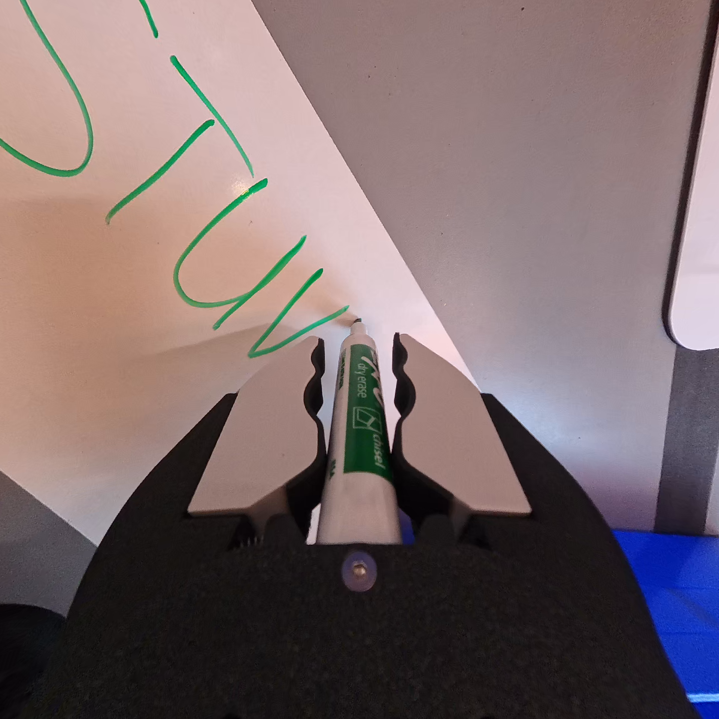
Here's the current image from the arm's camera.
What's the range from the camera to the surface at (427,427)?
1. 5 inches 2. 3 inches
2

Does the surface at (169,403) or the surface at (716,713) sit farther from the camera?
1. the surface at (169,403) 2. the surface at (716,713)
2

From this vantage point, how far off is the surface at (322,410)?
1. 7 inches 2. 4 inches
1

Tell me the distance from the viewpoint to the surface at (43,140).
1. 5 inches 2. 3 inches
1

